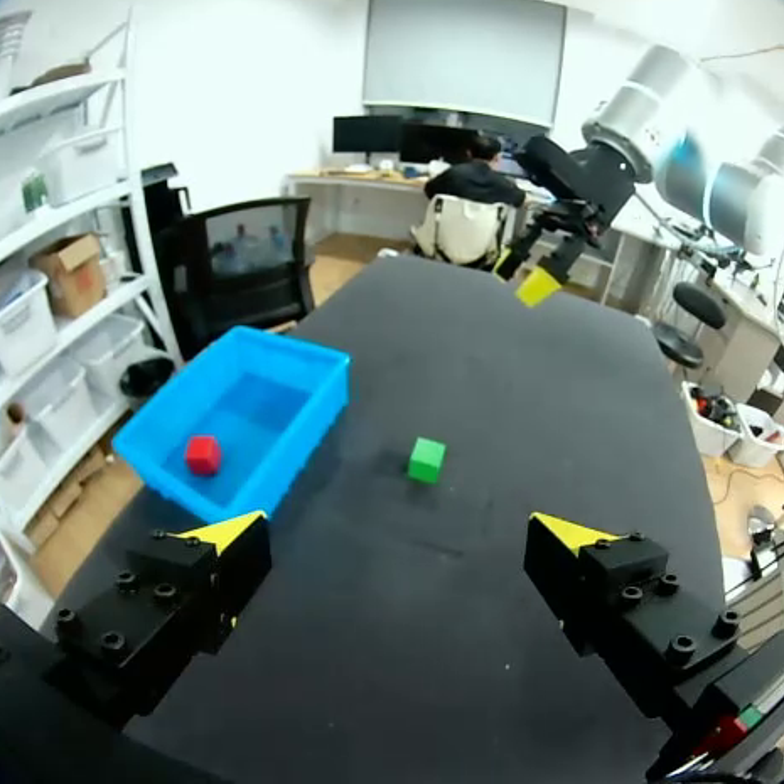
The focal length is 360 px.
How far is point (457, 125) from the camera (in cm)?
253.8
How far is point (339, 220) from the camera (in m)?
3.113
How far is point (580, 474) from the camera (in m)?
0.372
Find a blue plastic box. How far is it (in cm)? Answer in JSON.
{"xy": [260, 392], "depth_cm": 43.6}
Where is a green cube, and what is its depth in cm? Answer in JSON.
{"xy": [425, 462], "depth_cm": 34.1}
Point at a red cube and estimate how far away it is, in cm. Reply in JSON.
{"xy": [204, 454], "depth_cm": 31.7}
